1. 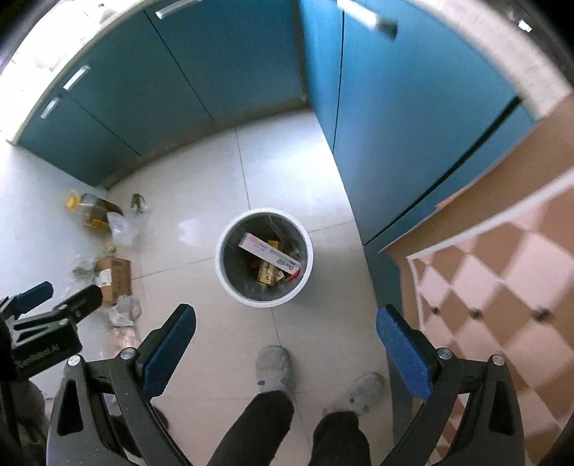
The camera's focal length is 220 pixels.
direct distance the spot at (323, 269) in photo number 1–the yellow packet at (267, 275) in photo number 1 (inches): 7.9
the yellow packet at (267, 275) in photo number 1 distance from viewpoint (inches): 27.2
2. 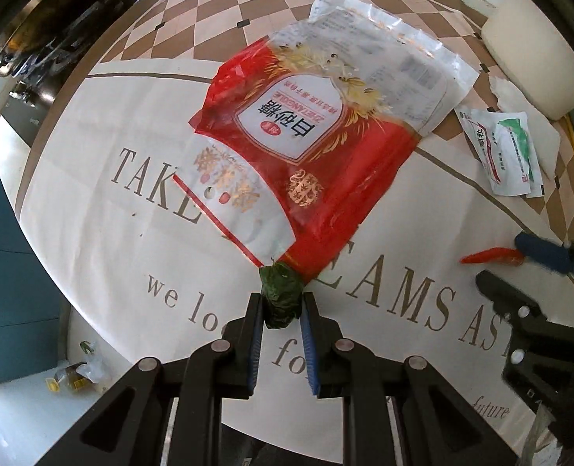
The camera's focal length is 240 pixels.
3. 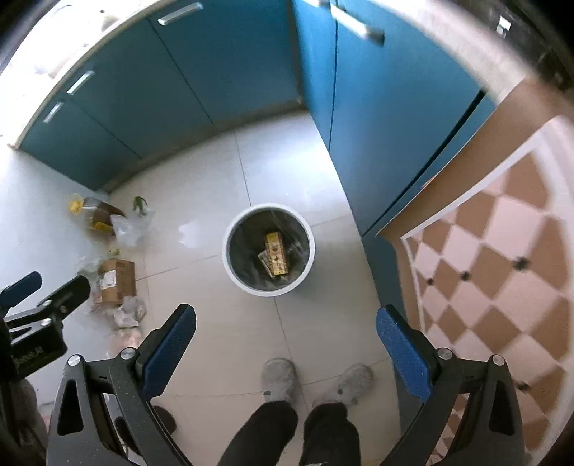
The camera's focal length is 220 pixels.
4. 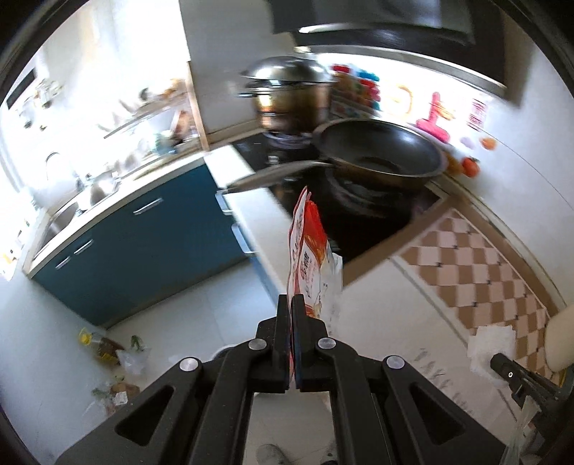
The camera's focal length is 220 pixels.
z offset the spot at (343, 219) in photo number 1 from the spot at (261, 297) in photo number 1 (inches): 8.3
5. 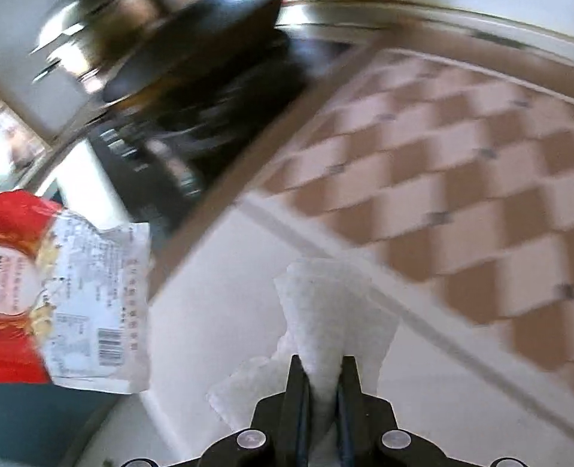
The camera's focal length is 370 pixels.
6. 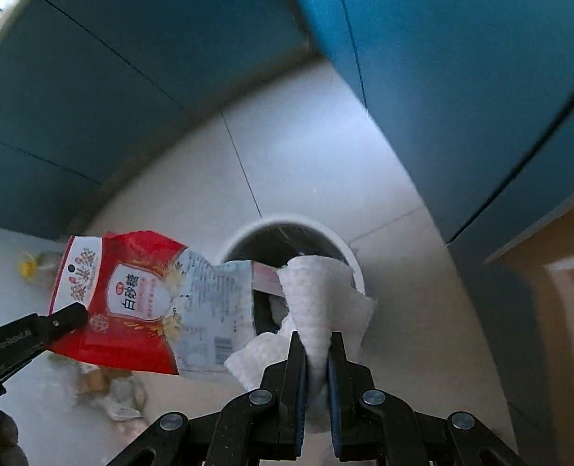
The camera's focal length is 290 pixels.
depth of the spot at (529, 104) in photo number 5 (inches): 11.0
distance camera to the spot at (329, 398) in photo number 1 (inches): 26.3
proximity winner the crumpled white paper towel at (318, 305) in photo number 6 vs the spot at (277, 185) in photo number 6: crumpled white paper towel at (318, 305) in photo number 6
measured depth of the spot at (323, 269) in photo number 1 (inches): 29.9
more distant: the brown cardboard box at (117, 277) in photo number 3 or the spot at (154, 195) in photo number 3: spot at (154, 195) in photo number 3
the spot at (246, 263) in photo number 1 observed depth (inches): 26.6
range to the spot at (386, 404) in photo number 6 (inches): 2.6
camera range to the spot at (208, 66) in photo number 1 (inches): 21.3
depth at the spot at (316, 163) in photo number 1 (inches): 32.7
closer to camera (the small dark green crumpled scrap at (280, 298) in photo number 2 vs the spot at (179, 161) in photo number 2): small dark green crumpled scrap at (280, 298) in photo number 2
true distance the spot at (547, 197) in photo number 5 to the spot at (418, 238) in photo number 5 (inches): 4.3
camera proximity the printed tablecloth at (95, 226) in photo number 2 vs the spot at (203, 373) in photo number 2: spot at (203, 373) in photo number 2
